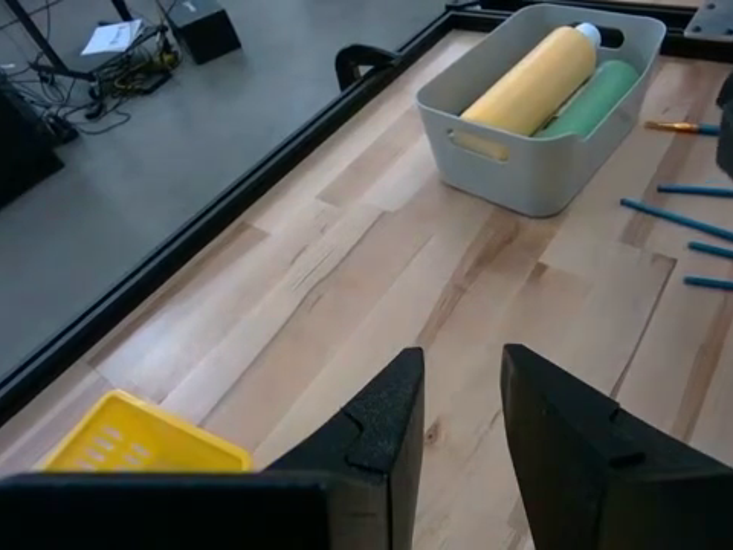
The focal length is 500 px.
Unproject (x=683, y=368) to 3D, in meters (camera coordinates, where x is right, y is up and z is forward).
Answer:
(0.193, -0.057, 0.281)

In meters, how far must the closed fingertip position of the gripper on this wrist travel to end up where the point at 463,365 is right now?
0.222

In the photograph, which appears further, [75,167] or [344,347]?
[75,167]

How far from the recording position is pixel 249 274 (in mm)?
430

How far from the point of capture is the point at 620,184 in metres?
0.393

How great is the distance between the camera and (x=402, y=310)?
364mm

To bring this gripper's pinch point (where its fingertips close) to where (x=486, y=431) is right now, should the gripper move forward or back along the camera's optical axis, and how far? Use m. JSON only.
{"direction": "forward", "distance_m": 0.181}

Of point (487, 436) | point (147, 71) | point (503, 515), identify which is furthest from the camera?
point (147, 71)

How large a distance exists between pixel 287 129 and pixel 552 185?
2.068 metres

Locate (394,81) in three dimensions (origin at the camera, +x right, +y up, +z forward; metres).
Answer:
(0.035, 0.228, 0.586)

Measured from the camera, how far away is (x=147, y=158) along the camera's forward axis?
2401 mm

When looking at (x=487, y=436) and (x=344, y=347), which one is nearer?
(x=487, y=436)

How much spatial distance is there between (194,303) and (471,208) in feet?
0.798

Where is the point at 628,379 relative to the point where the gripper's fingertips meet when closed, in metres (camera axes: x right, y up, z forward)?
(0.138, -0.044, 0.178)

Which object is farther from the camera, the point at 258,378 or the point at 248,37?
the point at 248,37

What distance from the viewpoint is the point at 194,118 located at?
100.50 inches

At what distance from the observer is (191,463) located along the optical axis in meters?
0.304

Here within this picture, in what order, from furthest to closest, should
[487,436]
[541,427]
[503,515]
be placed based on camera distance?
[487,436] > [503,515] > [541,427]

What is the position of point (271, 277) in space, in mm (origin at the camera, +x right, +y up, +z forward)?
(-78, -2, 421)

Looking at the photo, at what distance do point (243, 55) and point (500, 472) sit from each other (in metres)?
3.092

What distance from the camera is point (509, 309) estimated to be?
342 millimetres

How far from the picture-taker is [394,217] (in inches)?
17.01

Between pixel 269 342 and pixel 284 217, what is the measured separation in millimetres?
140

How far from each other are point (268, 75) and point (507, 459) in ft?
9.020

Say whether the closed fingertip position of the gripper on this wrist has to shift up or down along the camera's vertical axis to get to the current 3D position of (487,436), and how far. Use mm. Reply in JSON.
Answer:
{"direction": "down", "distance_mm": 76}

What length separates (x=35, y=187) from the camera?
2.453m

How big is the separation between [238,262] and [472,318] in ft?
0.702
